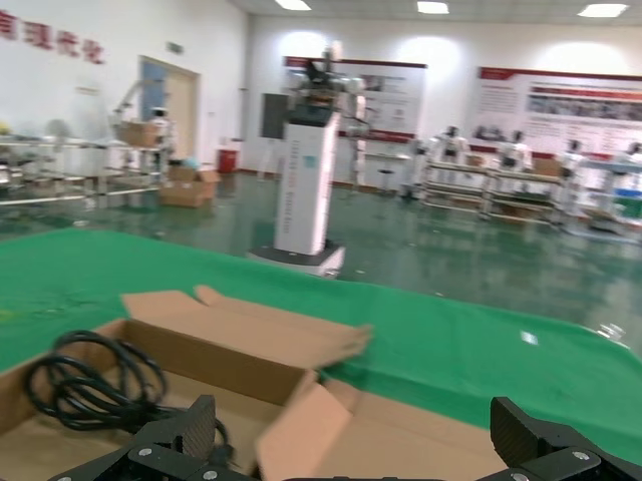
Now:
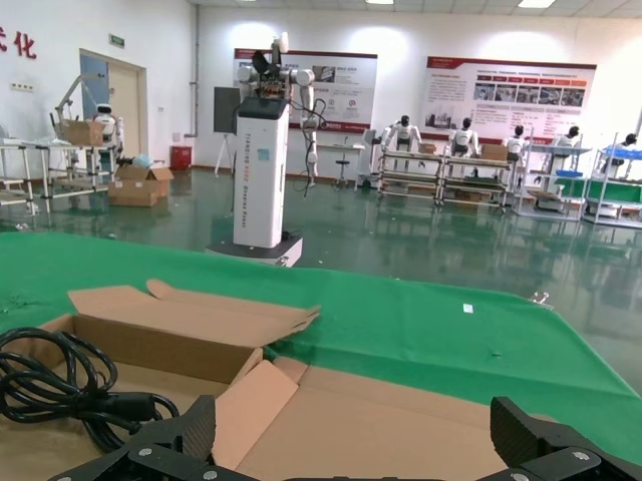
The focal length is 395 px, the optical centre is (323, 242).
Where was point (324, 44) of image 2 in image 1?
[374, 53]
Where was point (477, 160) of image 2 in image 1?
[527, 175]
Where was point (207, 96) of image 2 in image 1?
[256, 102]
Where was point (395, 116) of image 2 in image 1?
[442, 127]
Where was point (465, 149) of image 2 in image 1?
[515, 163]
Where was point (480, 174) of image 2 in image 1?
[530, 190]
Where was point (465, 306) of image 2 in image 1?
[525, 334]
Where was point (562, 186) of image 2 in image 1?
[620, 206]
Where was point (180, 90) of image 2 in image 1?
[230, 96]
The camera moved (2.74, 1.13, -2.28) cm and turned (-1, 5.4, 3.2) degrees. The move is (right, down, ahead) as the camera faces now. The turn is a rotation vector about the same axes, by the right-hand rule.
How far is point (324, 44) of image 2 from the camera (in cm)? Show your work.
In image 1: (374, 53)
Lens distortion: small
Without the rotation = (374, 53) rotated by (1, -5.4, -3.2) degrees = (326, 44)
Disparity in x = 326 - 324 = 2 px, too small to triangulate
Depth by eye ≈ 638.0 cm
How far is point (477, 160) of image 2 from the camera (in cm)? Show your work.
In image 1: (527, 175)
Lens distortion: small
Without the rotation = (527, 175) rotated by (1, -5.4, -3.2) degrees = (478, 161)
Disparity in x = 478 - 477 = 1 px, too small to triangulate
Depth by eye ≈ 574.1 cm
